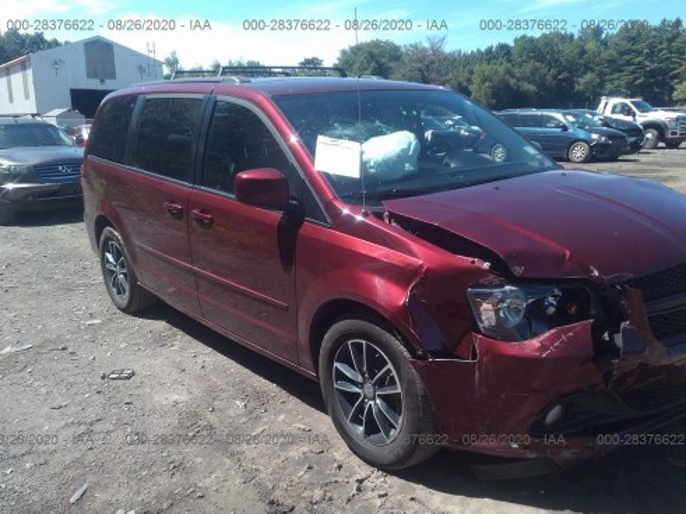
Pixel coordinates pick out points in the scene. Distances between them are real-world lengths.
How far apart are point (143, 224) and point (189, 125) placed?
1008 mm

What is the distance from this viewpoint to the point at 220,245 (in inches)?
163

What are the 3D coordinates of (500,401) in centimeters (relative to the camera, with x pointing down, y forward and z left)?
(61, 274, -66)

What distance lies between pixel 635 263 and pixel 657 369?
1.54 feet

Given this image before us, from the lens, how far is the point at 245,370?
15.5 ft

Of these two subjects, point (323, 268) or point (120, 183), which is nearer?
point (323, 268)

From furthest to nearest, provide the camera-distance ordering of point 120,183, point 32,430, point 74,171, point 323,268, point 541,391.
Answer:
point 74,171 → point 120,183 → point 32,430 → point 323,268 → point 541,391

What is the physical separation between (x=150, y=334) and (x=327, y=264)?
2.81 m

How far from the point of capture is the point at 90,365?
16.3 ft

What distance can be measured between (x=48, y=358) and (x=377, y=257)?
3303 millimetres

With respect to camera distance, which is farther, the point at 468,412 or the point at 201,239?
the point at 201,239

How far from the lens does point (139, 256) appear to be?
17.5 ft

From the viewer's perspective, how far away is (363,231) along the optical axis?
3164mm

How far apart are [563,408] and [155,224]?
3315 millimetres

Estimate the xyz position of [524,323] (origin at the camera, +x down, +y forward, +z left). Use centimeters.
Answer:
(28, 276, -77)

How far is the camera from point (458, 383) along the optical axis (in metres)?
2.82

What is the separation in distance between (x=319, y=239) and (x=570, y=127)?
19663mm

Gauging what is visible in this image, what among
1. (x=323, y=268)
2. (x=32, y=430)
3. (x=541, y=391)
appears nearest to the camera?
(x=541, y=391)

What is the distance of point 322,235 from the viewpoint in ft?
11.0

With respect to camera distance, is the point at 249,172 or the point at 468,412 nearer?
the point at 468,412

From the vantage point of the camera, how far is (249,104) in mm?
4015

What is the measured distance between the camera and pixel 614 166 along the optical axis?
1963 centimetres

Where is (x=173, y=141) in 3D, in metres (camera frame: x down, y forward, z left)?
(-0.82, 4.73, 1.21)
